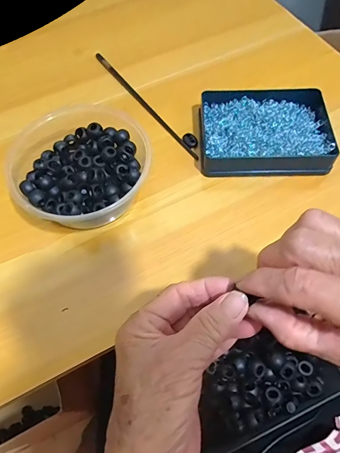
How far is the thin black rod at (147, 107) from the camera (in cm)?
45.1
